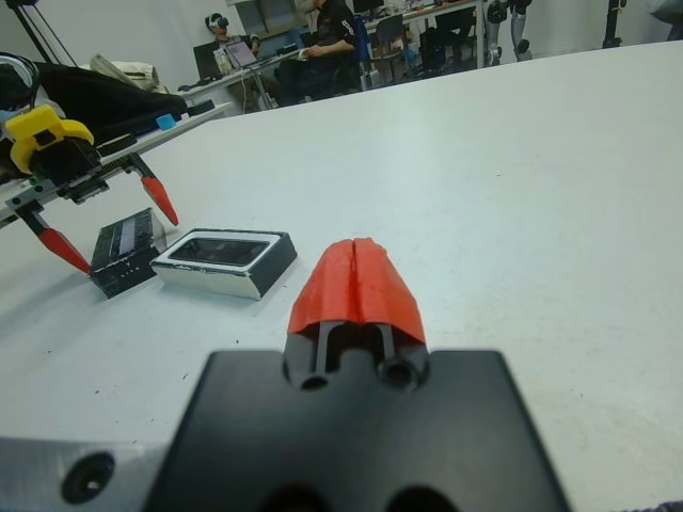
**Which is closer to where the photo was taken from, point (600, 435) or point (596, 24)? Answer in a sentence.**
Between point (600, 435) and point (596, 24), the lens is nearest to point (600, 435).

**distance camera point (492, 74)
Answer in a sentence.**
The depth at point (492, 74) is 0.53 meters.

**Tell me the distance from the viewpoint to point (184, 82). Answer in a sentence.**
Seen from the camera, point (184, 82) lies at a depth of 2.85 meters.

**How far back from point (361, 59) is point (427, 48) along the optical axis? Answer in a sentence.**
Point (427, 48) is more remote from the camera than point (361, 59) by 0.49 meters.

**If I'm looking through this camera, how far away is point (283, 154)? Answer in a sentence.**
Point (283, 154) sits 0.47 meters from the camera.

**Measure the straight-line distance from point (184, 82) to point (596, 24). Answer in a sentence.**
The distance from point (184, 82) to point (596, 24) is 3.48 meters.

